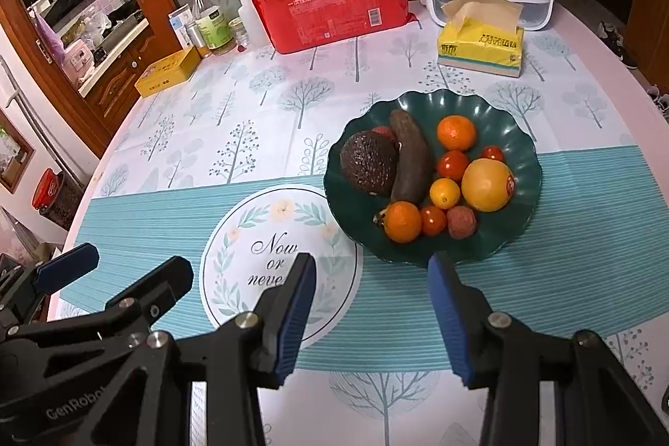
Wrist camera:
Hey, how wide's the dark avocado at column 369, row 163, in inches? 2.4 inches.
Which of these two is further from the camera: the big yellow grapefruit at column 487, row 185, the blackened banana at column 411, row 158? The blackened banana.
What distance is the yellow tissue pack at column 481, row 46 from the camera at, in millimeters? 416 millimeters.
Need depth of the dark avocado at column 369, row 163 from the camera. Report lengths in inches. 12.3 inches.
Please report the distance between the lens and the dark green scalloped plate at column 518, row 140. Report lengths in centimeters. 33.2 centimeters.
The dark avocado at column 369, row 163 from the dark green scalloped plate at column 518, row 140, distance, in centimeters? 17.7 centimeters.
